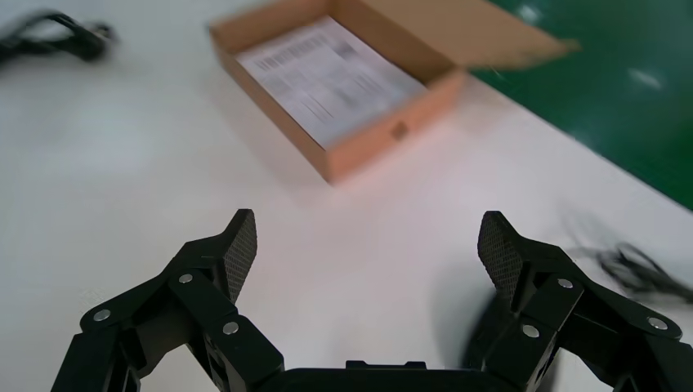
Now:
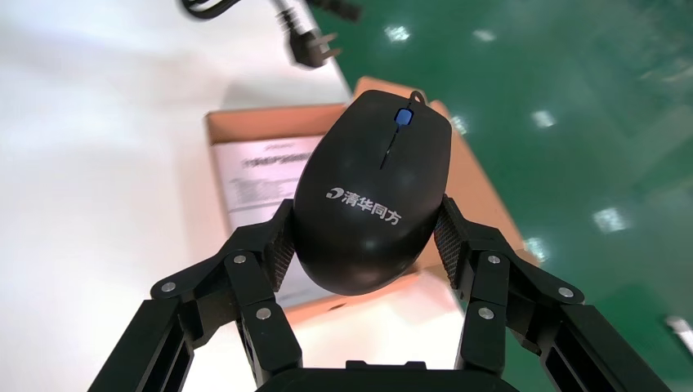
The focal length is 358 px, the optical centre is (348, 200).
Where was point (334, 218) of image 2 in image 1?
moved
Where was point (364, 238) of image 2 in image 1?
out of view
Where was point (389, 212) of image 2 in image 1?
out of view
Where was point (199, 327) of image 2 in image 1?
on the gripper
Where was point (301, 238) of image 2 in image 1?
moved
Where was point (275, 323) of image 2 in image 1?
on the gripper
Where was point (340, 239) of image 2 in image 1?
moved
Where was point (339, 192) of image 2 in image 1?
out of view
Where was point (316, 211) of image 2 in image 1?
moved
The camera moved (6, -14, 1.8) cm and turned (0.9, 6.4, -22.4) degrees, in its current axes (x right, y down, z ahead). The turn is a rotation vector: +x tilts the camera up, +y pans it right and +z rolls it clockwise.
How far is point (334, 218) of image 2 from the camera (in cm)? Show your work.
Match in image 1: it moved, so can't triangulate
Depth: about 12.8 cm
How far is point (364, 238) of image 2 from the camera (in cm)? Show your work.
Match in image 1: out of view, so can't triangulate
Depth: about 12.5 cm
